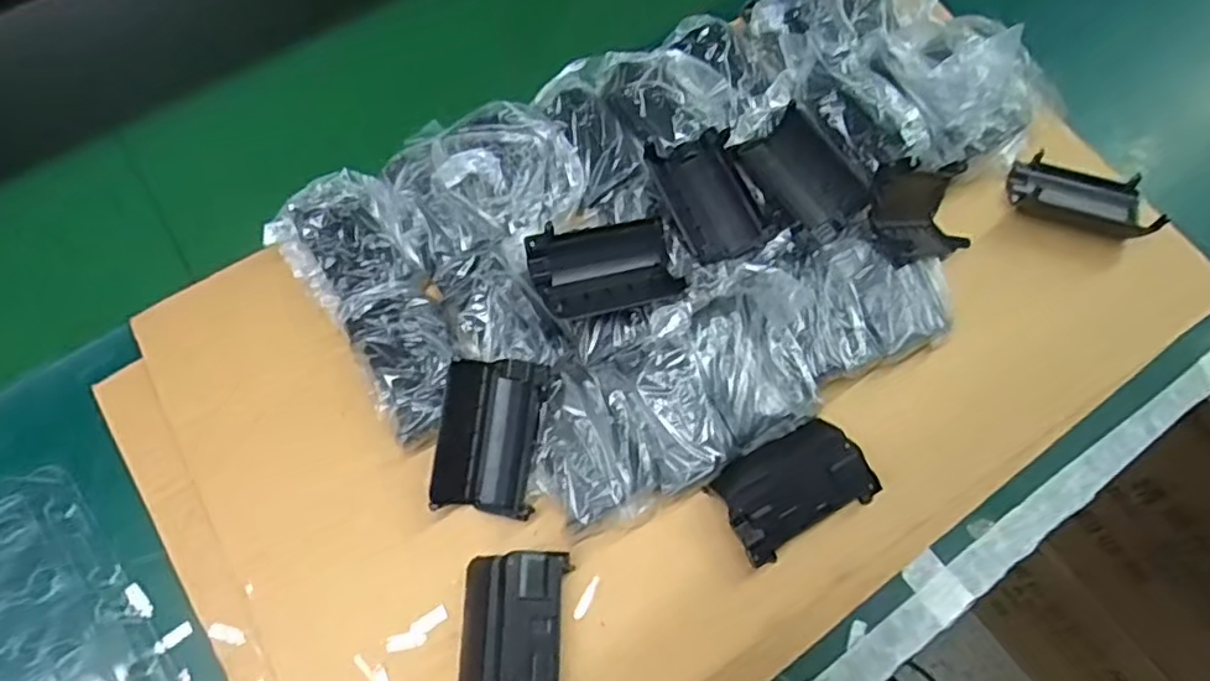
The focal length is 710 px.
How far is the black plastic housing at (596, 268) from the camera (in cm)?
35.5
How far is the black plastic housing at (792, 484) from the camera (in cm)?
33.6
